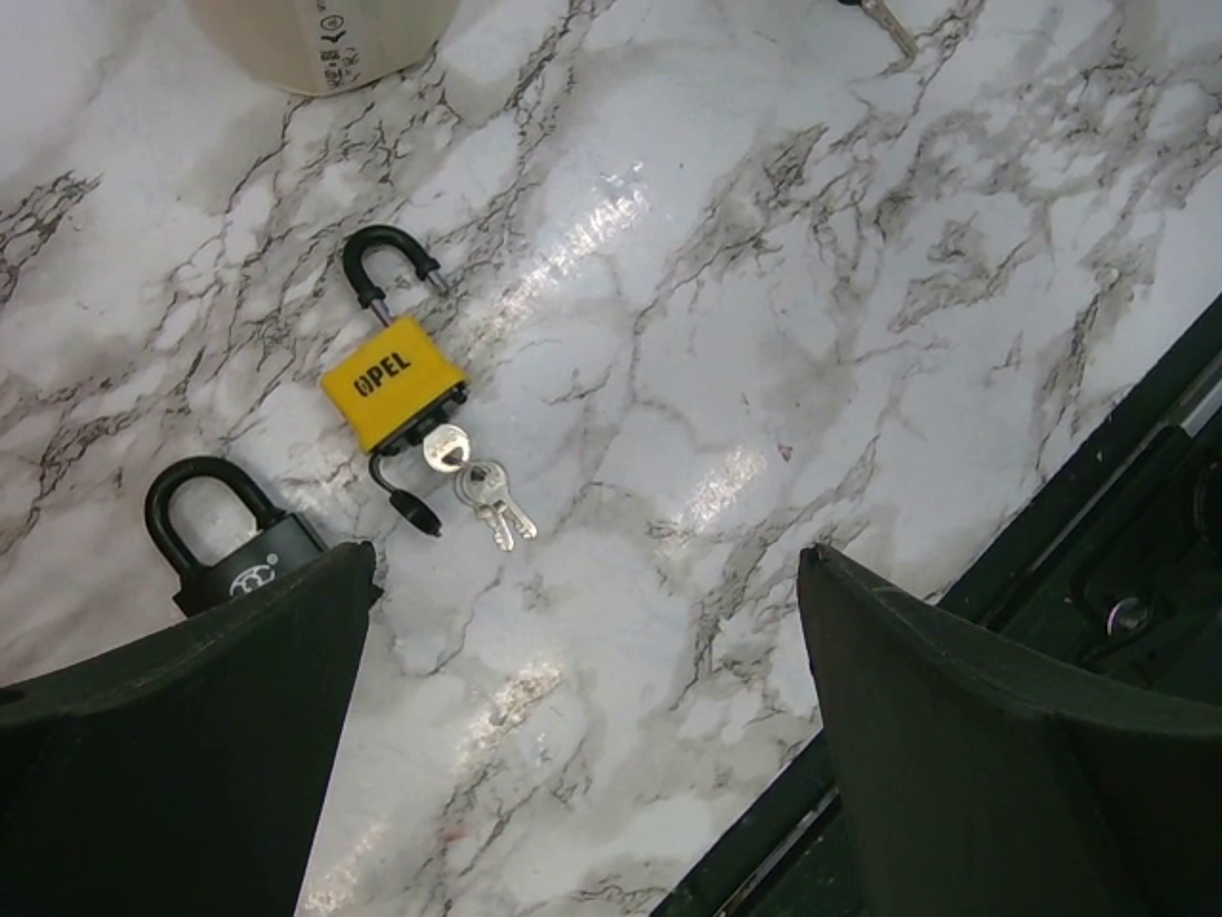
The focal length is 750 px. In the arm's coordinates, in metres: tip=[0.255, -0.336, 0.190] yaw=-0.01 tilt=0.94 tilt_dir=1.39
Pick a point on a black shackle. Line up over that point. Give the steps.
Black shackle: at (205, 467)
Going straight down, the gripper lands at: (511, 529)
Offset right in the image ≈ -0.116 m
Offset up in the image ≈ 0.026 m
Image right, in the arm's axes = (cos(yaw), sin(yaw)) = (cos(-0.01), sin(-0.01)) = (1.000, -0.010)
Image up, in the arm's axes = (-sin(yaw), cos(yaw)) = (0.010, 1.000)
Move = offset right × image right + offset up × image up = -0.116 × (1.000, -0.010) + 0.026 × (0.010, 1.000) = (-0.116, 0.027) m
Target = tip + move = (0.255, -0.336) + (-0.116, 0.027) = (0.139, -0.309) m
Distance to move = √((-0.116)² + 0.027²) = 0.119 m
Lined up to begin with (within 0.02 m)? 0.119 ≥ 0.02, so no
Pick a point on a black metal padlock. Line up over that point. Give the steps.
Black metal padlock: at (287, 543)
Going straight down, the gripper lands at: (511, 529)
Offset right in the image ≈ -0.084 m
Offset up in the image ≈ -0.003 m
Image right, in the arm's axes = (cos(yaw), sin(yaw)) = (cos(-0.01), sin(-0.01)) = (1.000, -0.010)
Image up, in the arm's axes = (-sin(yaw), cos(yaw)) = (0.010, 1.000)
Move = offset right × image right + offset up × image up = -0.084 × (1.000, -0.010) + (-0.003) × (0.010, 1.000) = (-0.084, -0.002) m
Target = tip + move = (0.255, -0.336) + (-0.084, -0.002) = (0.171, -0.338) m
Distance to move = √((-0.084)² + (-0.002)²) = 0.084 m
Lined up to begin with (within 0.02 m)? 0.084 ≥ 0.02, so no
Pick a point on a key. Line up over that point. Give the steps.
Key: at (447, 447)
Going straight down, the gripper lands at: (511, 529)
Offset right in the image ≈ -0.026 m
Offset up in the image ≈ 0.033 m
Image right, in the arm's axes = (cos(yaw), sin(yaw)) = (cos(-0.01), sin(-0.01)) = (1.000, -0.010)
Image up, in the arm's axes = (-sin(yaw), cos(yaw)) = (0.010, 1.000)
Move = offset right × image right + offset up × image up = -0.026 × (1.000, -0.010) + 0.033 × (0.010, 1.000) = (-0.026, 0.033) m
Target = tip + move = (0.255, -0.336) + (-0.026, 0.033) = (0.229, -0.303) m
Distance to move = √((-0.026)² + 0.033²) = 0.042 m
Lined up to begin with (within 0.02 m)? 0.042 ≥ 0.02, so no
